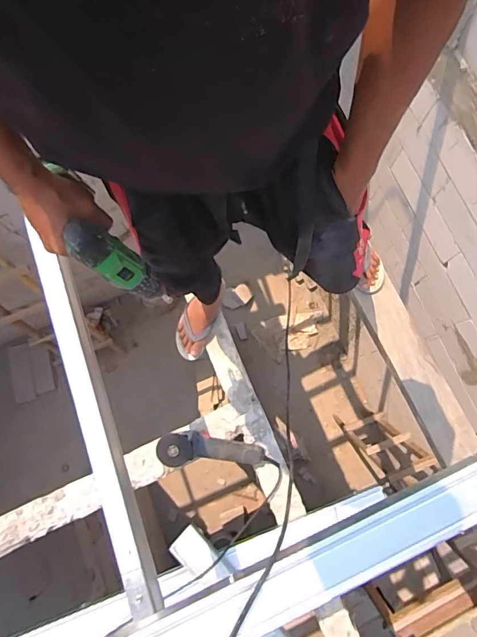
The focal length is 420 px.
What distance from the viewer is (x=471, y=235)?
1873 mm

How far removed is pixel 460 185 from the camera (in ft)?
5.923

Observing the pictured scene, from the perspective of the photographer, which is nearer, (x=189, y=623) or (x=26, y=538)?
(x=189, y=623)

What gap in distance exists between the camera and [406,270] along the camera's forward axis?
8.466ft

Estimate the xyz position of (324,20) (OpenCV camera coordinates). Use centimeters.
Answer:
(4.9, -16.9, 22.1)

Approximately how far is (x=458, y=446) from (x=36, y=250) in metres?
1.174

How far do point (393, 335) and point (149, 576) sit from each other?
0.867m

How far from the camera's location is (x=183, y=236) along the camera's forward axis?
0.613 meters

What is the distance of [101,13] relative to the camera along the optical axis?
18.1 cm

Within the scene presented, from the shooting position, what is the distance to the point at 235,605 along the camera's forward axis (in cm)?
63.8

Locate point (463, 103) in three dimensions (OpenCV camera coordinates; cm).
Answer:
(90.4, -86.6, 157.0)

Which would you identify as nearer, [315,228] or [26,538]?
[315,228]

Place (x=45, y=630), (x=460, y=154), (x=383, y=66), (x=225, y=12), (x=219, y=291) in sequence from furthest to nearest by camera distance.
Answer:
(x=460, y=154) → (x=45, y=630) → (x=219, y=291) → (x=383, y=66) → (x=225, y=12)

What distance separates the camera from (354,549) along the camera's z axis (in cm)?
65.1

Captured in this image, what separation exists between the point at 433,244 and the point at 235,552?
1791mm

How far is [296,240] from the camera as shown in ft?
1.902

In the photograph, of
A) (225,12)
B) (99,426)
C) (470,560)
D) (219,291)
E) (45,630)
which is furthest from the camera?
(470,560)

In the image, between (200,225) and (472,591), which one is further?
(472,591)

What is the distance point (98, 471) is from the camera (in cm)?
77.0

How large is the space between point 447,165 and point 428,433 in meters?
1.267

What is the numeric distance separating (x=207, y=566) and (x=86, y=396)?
663 mm

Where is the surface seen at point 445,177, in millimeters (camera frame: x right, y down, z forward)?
(977, -668, 1886)

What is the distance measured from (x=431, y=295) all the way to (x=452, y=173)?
0.828 metres
